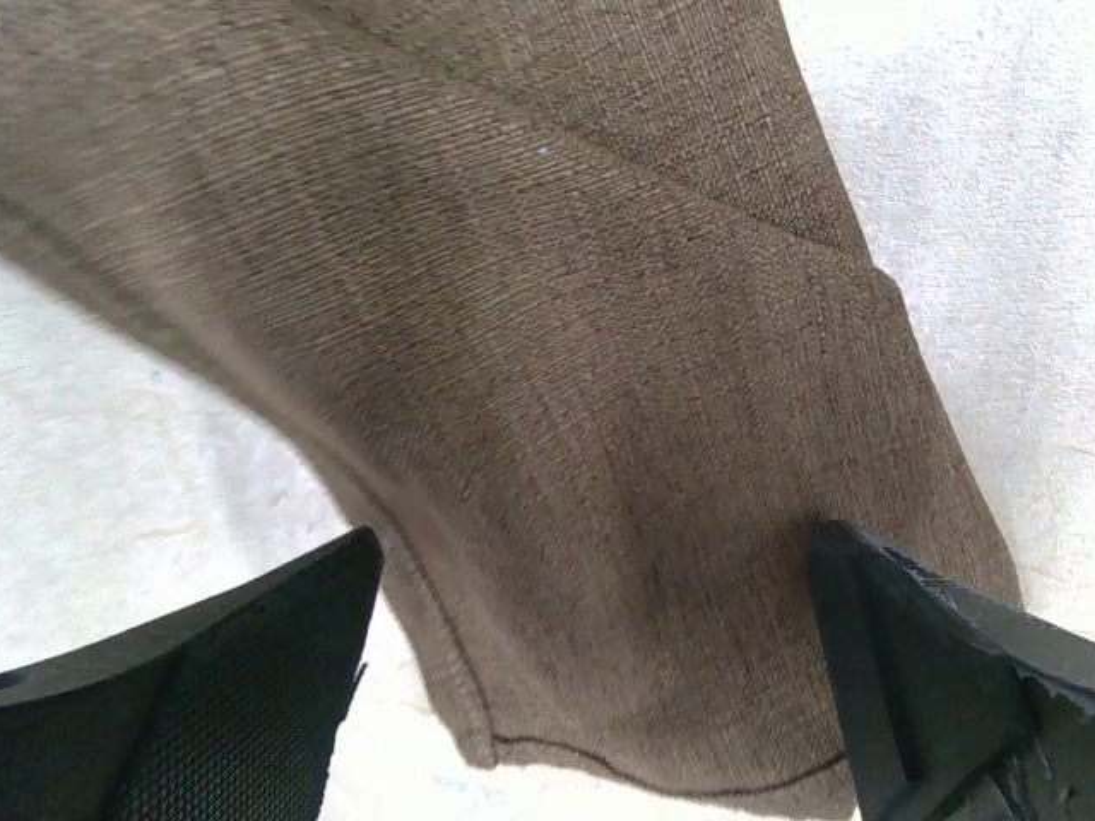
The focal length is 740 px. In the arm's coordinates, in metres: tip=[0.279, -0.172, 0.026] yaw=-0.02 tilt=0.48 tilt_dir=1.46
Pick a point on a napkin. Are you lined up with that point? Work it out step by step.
Napkin: at (592, 342)
Going straight down, the gripper lands at: (605, 541)
Offset right in the image ≈ -0.002 m
Offset up in the image ≈ 0.040 m
Image right, in the arm's axes = (cos(yaw), sin(yaw)) = (cos(-0.02), sin(-0.02)) = (1.000, -0.020)
Image up, in the arm's axes = (-sin(yaw), cos(yaw)) = (0.020, 1.000)
Move = offset right × image right + offset up × image up = -0.002 × (1.000, -0.020) + 0.040 × (0.020, 1.000) = (-0.001, 0.040) m
Goal = tip + move = (0.279, -0.172) + (-0.001, 0.040) = (0.278, -0.132) m
Length of the move = √((-0.001)² + 0.040²) = 0.040 m
Lined up (within 0.02 m)? 0.040 ≥ 0.02, so no
